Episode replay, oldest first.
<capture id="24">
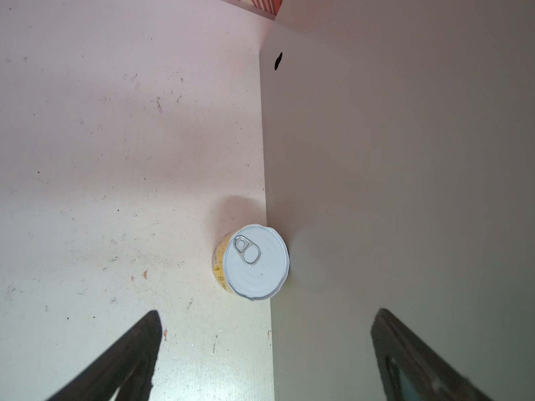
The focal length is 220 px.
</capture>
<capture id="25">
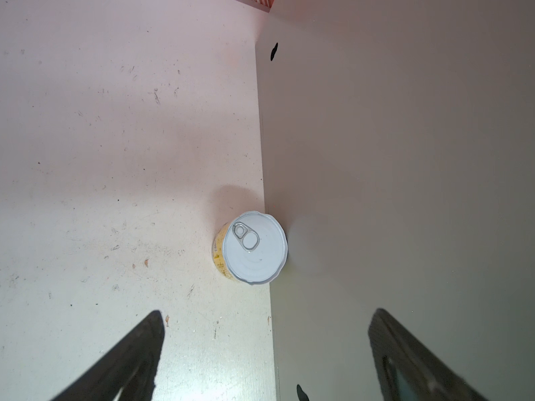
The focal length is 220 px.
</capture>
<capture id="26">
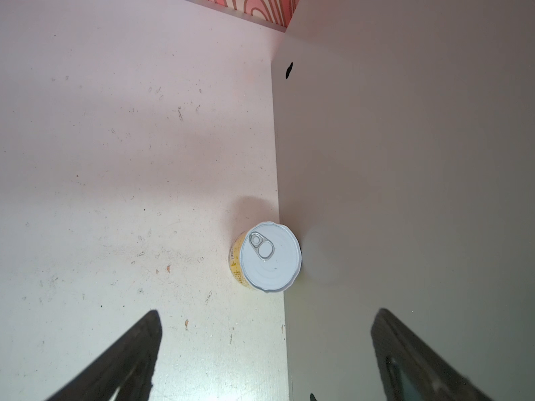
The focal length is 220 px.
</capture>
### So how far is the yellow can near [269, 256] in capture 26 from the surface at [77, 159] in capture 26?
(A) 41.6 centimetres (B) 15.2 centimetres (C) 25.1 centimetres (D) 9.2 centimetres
C

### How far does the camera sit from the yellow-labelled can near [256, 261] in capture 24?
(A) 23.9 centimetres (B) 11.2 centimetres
A

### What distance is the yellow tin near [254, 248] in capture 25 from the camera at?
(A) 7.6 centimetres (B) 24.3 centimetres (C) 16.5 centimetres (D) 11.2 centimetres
B

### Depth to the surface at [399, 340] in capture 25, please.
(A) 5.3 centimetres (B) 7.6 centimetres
B

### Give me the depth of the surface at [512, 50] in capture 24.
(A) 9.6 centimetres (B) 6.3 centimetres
A

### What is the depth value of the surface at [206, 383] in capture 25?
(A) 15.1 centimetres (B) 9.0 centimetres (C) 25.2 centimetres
C

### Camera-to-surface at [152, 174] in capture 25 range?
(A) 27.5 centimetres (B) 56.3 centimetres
A

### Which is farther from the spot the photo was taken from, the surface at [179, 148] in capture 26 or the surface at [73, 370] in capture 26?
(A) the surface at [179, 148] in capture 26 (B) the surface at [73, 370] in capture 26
A

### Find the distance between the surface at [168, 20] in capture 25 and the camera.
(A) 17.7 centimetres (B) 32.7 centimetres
B

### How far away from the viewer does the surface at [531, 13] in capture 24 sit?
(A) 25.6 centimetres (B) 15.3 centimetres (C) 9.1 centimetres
C

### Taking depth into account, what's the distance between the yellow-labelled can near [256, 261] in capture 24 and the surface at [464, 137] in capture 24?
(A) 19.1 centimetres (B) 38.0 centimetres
A

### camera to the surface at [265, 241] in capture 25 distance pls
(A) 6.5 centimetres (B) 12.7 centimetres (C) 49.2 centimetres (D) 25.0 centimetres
D

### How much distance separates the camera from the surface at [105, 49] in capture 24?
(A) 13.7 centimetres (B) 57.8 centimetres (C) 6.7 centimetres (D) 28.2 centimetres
D

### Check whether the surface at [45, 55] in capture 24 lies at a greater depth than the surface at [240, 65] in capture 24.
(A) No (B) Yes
A

